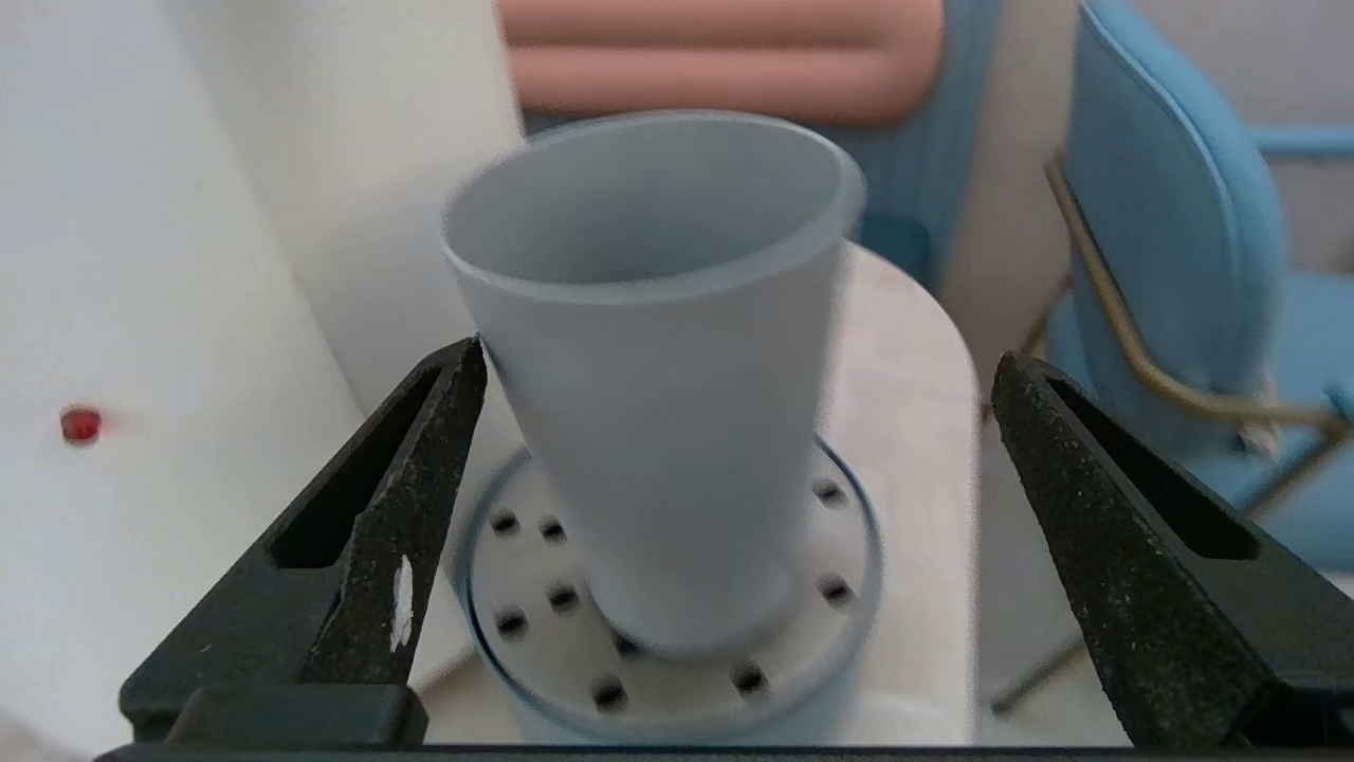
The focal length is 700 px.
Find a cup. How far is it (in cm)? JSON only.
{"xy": [646, 241], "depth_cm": 17.7}
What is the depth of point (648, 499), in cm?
14.5
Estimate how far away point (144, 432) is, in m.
0.147
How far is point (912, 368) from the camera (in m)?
0.348
